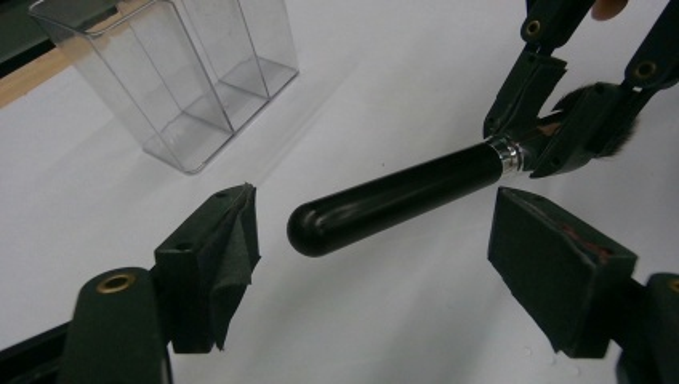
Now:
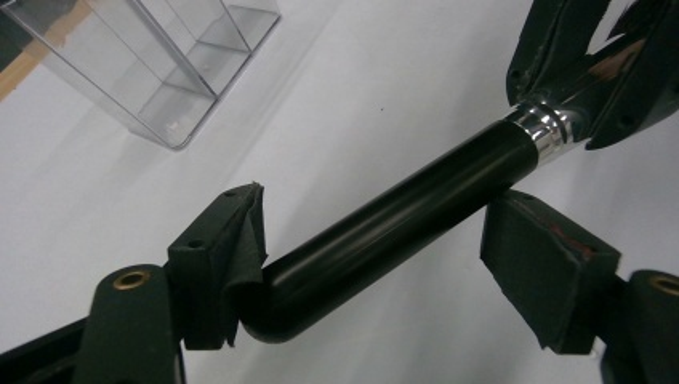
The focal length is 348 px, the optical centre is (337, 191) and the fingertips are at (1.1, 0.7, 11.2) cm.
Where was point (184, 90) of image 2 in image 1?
[203, 121]
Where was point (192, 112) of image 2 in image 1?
[209, 143]
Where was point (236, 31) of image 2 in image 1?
[259, 75]
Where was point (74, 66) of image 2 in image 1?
[113, 70]
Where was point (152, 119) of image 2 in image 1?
[172, 141]
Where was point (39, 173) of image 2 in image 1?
[42, 176]
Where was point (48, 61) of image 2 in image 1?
[84, 63]
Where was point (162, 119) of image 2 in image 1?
[180, 143]
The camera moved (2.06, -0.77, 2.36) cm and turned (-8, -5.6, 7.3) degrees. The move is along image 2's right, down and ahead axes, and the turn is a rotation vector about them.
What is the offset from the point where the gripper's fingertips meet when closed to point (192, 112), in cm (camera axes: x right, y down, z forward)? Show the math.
Same point in image 1: (209, 143)
Lens distortion: small
With the camera's turn undone = (209, 143) rotated by (8, 5.6, -7.3) degrees = (236, 109)
Shift in x = 236 - 192 = 44 px
Pixels from centre = 236 - 337 = -101 px
Depth = (focal length * move right - pixels from centre * move ahead) / shift = (348 * 2.06 - (-101) * 2.36) / 44 = (716.88 - (-238.36)) / 44 = 955.24 / 44 = 21.7 cm
Right of the camera = (x - centre x) * depth / focal length = (192 - 337) * 21.7 / 348 = -9.0 cm
Down from the camera = (y - centre y) * depth / focal length = (112 - 191) * 21.7 / 348 = -4.9 cm
Offset = (right, down, depth) - fingertips = (-9.0, -4.9, 21.7) - (1.1, 0.7, 11.2) = (-10.1, -5.6, 10.5) cm
Between the fingers? no
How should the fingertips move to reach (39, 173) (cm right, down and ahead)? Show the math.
Same point in image 1: (42, 176)
Lens distortion: small
With the camera's turn undone = (42, 176) rotated by (8, 5.6, -7.3) degrees = (92, 163)
Shift in x = 92 - 39 = 53 px
Pixels from centre = 92 - 337 = -245 px
Depth = (focal length * move right - pixels from centre * move ahead) / shift = (348 * 2.06 - (-245) * 2.36) / 53 = (716.88 - (-578.2)) / 53 = 1295.08 / 53 = 24.4 cm
Right of the camera ≈ -21.2 cm
Down from the camera ≈ -1.3 cm
Offset = (right, down, depth) - fingertips = (-21.2, -1.3, 24.4) - (1.1, 0.7, 11.2) = (-22.3, -2.0, 13.2) cm
Between the fingers? no
